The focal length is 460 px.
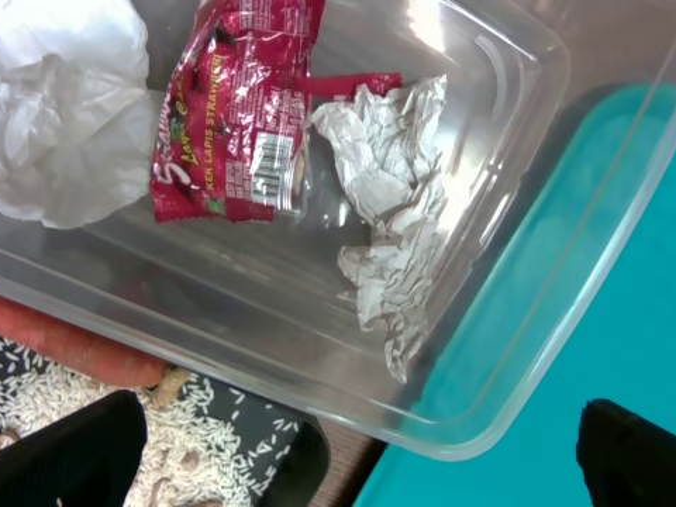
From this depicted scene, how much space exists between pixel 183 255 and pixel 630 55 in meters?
0.253

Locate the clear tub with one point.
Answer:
(587, 85)

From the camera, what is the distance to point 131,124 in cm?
18.4

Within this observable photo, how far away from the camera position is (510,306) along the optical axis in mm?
236

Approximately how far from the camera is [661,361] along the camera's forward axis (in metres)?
0.272

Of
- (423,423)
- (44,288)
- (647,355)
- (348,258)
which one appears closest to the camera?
(44,288)

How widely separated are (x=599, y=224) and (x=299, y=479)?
0.632 ft

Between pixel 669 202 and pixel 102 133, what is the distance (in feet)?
0.959

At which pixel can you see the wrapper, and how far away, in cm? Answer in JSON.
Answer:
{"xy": [238, 113], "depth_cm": 20.3}

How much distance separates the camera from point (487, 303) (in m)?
0.241

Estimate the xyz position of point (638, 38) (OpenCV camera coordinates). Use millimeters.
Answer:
(161, -115, 234)

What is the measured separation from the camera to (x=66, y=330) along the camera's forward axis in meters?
0.211

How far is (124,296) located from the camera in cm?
22.6

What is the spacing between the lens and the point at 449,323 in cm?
24.6

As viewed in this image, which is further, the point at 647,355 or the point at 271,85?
the point at 647,355

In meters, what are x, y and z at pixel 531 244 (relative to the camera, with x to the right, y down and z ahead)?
(0.102, -0.005, 0.234)

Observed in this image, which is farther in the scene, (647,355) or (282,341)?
(647,355)

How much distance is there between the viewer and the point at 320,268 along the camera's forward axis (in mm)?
238
